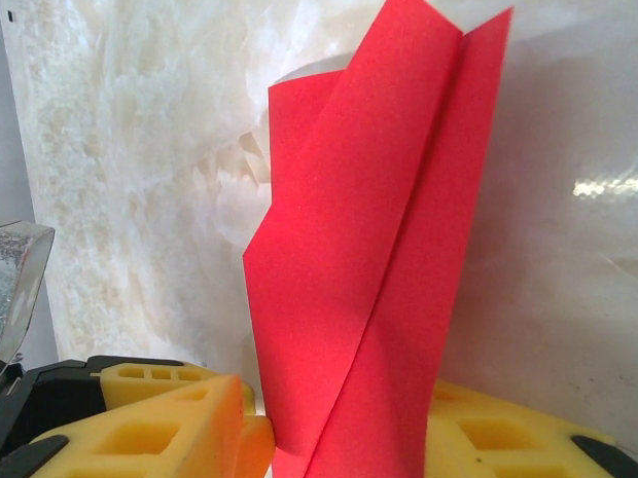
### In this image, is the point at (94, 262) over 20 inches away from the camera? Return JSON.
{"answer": false}

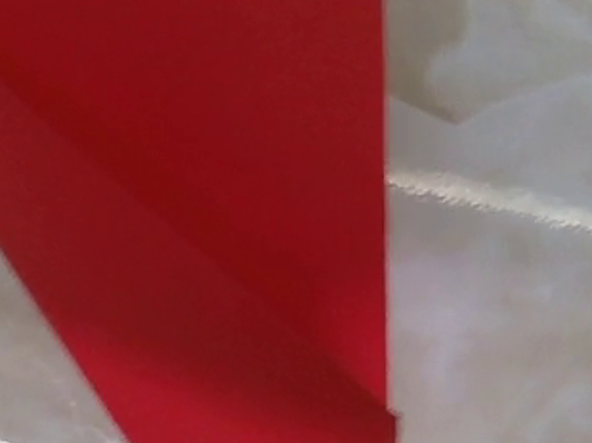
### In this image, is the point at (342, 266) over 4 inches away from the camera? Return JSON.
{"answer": true}

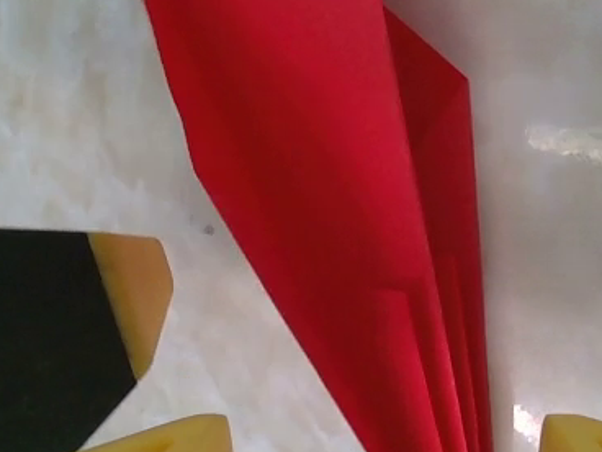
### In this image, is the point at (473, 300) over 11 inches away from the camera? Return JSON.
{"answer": false}

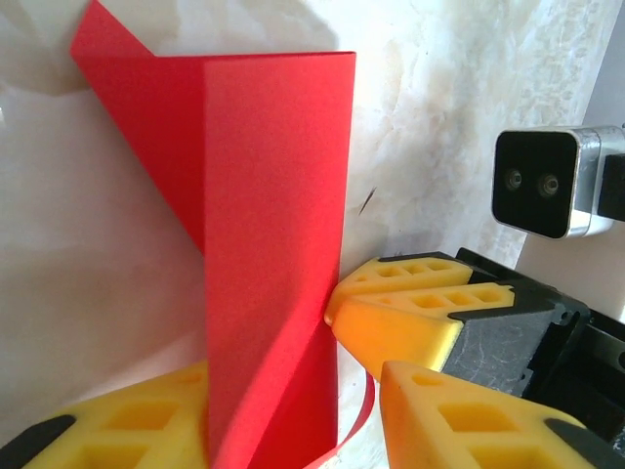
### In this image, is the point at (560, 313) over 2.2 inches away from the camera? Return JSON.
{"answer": true}

